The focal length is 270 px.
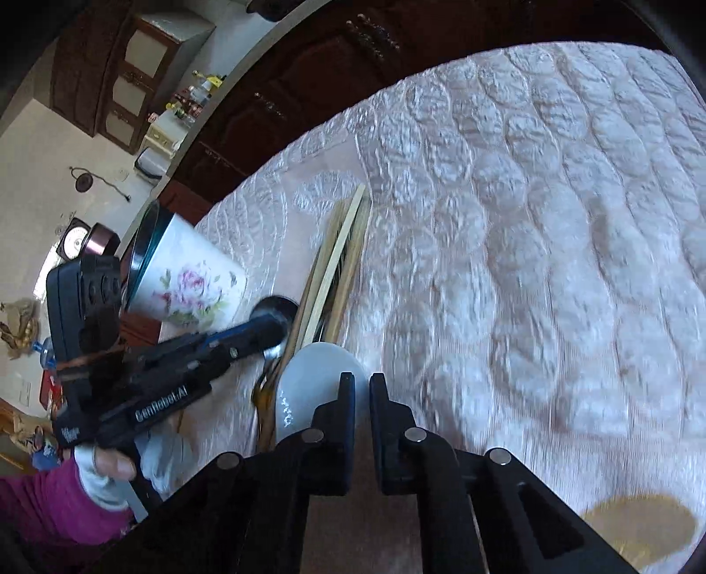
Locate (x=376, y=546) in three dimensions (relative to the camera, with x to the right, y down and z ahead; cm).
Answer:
(0.9, 10.3, 8.7)

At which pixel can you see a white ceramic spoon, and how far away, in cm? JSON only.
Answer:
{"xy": [316, 380], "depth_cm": 12.9}

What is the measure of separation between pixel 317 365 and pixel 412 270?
2.71 inches

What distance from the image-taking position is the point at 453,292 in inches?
4.66

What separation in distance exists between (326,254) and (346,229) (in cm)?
2.2

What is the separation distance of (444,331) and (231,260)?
0.802ft

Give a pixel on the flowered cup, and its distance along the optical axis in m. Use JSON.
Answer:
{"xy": [189, 287], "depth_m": 0.231}

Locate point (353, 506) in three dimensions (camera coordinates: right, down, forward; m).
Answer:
(-0.001, 0.091, 0.105)

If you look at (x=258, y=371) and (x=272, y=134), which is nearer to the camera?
(x=258, y=371)

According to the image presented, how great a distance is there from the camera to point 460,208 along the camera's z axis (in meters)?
0.134

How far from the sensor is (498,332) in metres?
0.098

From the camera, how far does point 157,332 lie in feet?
3.485

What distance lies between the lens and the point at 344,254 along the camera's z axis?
172 mm

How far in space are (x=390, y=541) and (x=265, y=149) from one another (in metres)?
1.151

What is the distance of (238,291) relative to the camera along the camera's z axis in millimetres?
276

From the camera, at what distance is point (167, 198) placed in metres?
1.064

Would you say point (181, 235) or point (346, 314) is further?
point (181, 235)

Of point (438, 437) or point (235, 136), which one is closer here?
point (438, 437)

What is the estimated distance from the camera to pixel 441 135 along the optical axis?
0.143 m
